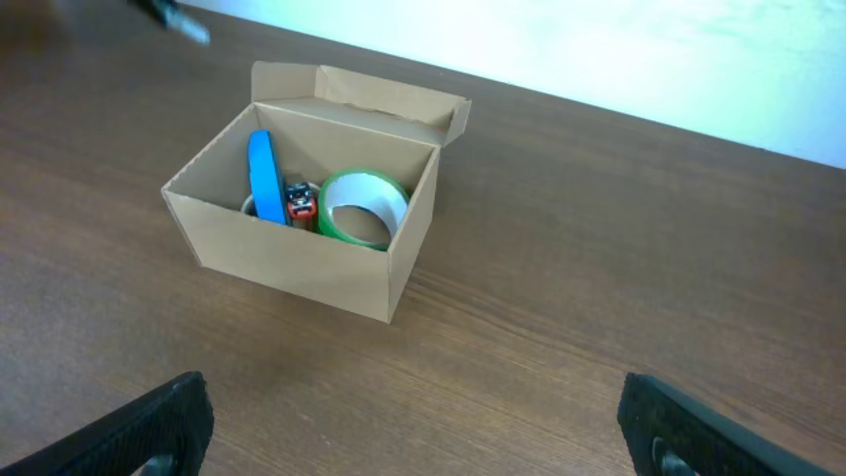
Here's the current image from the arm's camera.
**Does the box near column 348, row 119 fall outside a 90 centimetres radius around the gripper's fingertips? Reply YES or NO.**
NO

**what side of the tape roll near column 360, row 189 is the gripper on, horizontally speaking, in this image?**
right

